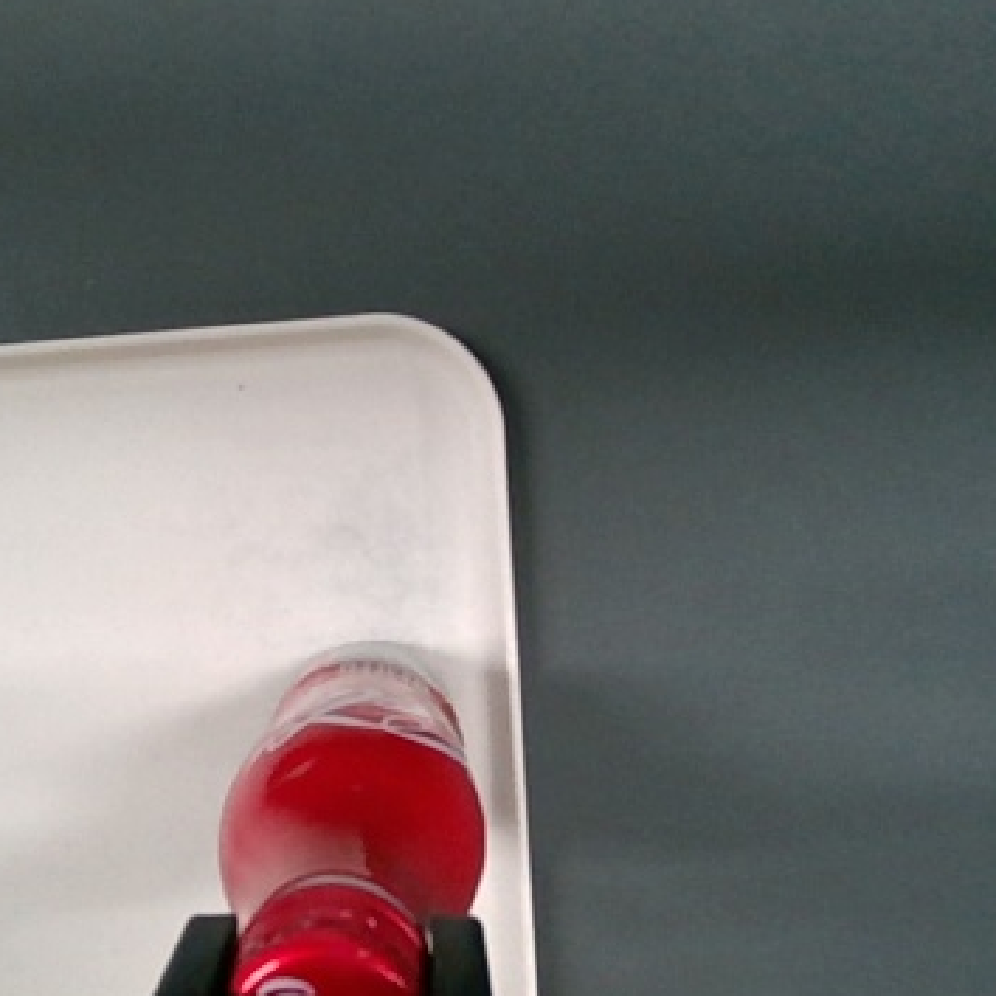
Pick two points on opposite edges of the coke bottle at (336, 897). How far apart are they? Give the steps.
Physical size ≈ 4.1 cm
Edge pixels: (229, 897), (471, 897)
Size in the image = 471 - 229 = 242 px
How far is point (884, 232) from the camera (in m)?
0.30
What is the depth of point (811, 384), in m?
0.30
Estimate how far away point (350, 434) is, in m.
0.31
